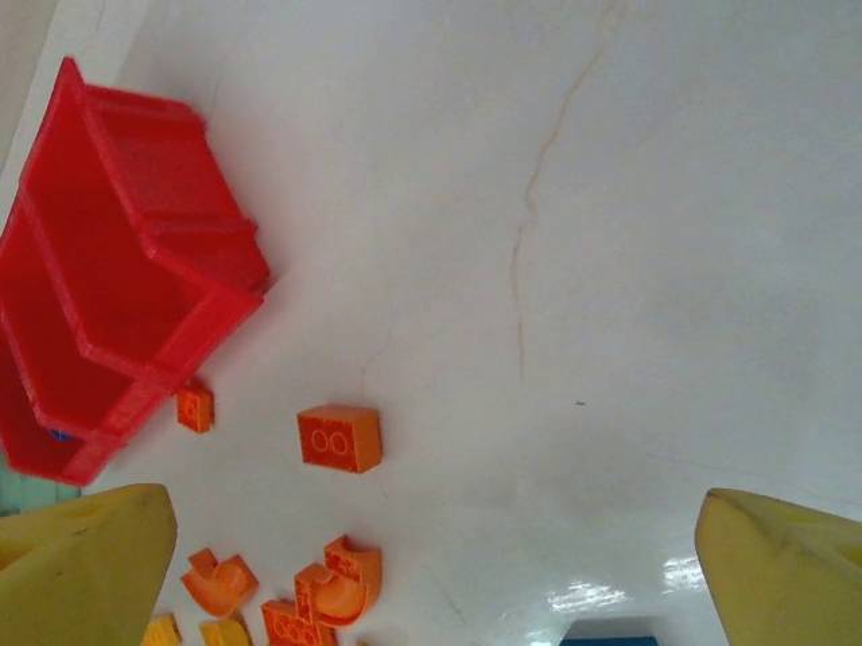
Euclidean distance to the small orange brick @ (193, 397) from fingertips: 0.367 m
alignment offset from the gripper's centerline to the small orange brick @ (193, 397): 0.187 m to the left; 0.164 m down
